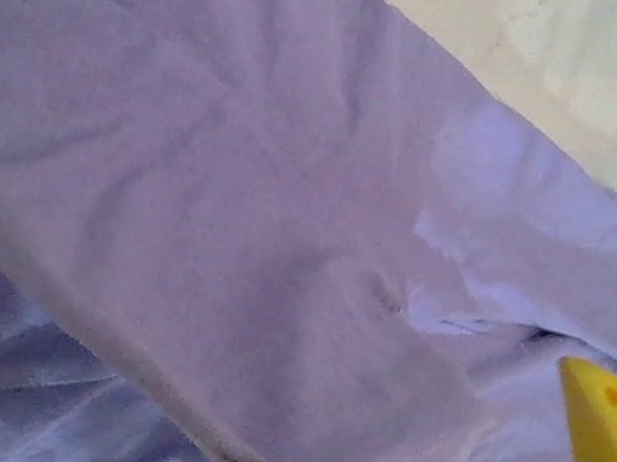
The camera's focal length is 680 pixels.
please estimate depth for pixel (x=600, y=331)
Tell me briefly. 460 millimeters, roughly.
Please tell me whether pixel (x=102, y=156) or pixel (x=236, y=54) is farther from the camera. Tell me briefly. Pixel (x=236, y=54), by depth.
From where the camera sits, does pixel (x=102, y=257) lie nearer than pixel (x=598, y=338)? Yep.
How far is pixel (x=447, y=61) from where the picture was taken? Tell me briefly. Looks like 314 millimeters.
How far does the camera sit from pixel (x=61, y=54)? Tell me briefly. Roughly 174 millimeters.
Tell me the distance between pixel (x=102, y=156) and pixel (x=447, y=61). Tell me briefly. Roughly 188 millimeters in a straight line.
